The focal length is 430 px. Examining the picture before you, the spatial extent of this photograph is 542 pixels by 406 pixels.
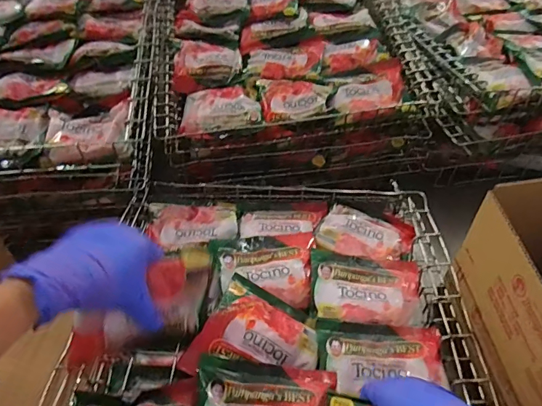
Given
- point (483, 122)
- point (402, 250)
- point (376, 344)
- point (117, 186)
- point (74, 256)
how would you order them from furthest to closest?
point (483, 122) > point (117, 186) > point (402, 250) > point (376, 344) > point (74, 256)

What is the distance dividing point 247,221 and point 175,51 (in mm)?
359

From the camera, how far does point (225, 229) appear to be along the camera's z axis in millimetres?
644

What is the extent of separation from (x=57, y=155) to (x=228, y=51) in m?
0.376

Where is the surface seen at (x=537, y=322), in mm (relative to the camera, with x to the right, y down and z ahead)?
(259, 116, 414)

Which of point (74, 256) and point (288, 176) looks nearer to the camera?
point (74, 256)

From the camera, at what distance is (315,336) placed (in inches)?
20.33

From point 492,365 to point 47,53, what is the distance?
0.849 metres

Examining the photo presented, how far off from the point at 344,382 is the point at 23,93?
25.64 inches

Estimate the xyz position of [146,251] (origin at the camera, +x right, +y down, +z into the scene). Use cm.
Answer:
(-12.0, 4.7, 41.1)

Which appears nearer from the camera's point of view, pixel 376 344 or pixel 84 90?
pixel 376 344

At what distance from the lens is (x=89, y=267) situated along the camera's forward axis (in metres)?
0.363

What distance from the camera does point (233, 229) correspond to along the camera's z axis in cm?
64.6

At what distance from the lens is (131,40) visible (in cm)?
80.1

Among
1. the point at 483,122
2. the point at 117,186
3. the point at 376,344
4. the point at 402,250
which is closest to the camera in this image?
the point at 376,344

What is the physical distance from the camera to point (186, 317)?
478 millimetres

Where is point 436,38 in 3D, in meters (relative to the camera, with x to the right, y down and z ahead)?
(0.299, -0.298, 0.770)

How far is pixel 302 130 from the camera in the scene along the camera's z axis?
70.3 cm

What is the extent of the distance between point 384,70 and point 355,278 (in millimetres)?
390

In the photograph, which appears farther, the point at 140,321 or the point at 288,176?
the point at 288,176

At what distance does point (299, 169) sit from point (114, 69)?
1.183 ft

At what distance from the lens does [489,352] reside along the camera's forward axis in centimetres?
52.3

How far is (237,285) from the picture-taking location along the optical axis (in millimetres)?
539
